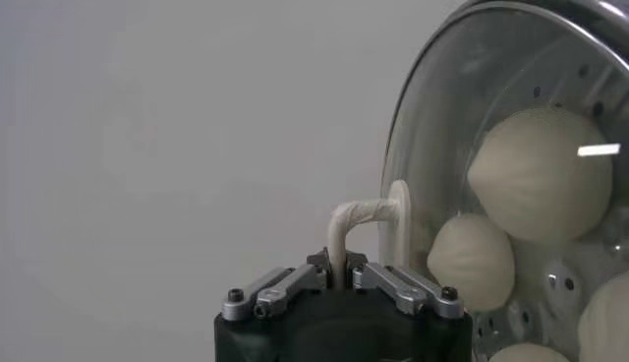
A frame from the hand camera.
### what is distance of point [60, 314] to the camera
Options: 0.225 m | 0.486 m
0.486 m

### I'd like the distance from the camera to point [180, 315].
Options: 0.304 m | 0.498 m
0.498 m

### If I drew a straight line from point [45, 103] to point [226, 106], how long would it be?
Options: 0.264 m | 0.146 m
0.264 m

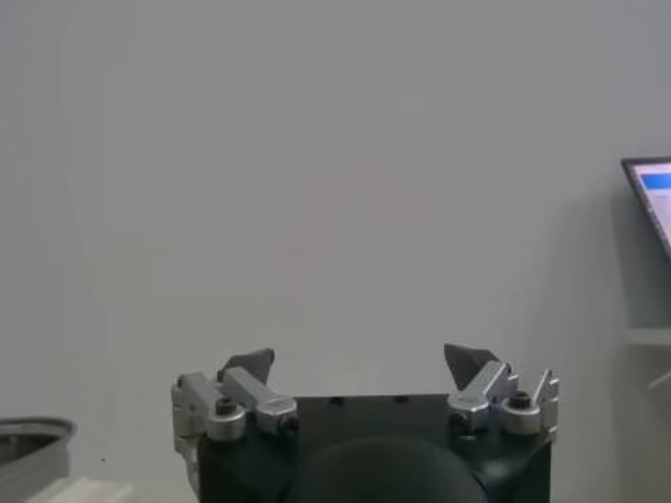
### what is distance of point [280, 324] to the camera
Options: 0.609 m | 1.273 m
0.609 m

### I'd like the distance from the camera to point [127, 239].
Options: 1.213 m | 2.413 m | 0.610 m | 0.306 m
0.610 m

### If I drew a straight line from point [413, 245] to point [130, 443], how long would it be?
Options: 0.244 m | 0.130 m | 0.456 m
0.456 m

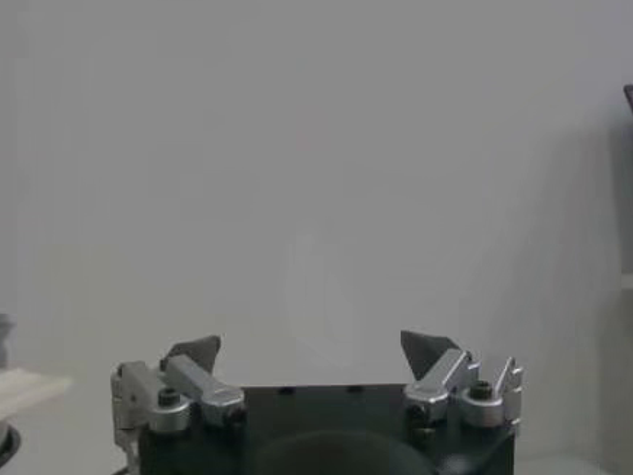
### what is distance of point [241, 140] to the camera
Options: 0.971 m | 0.606 m | 0.378 m | 1.556 m
0.606 m

### I'd like the distance from the camera to point [83, 201].
Options: 0.328 m | 0.581 m | 0.185 m
0.581 m

### If I drew a straight line from point [83, 201] to point [401, 282], how long would it be?
Options: 0.596 m | 0.864 m | 0.411 m
0.411 m

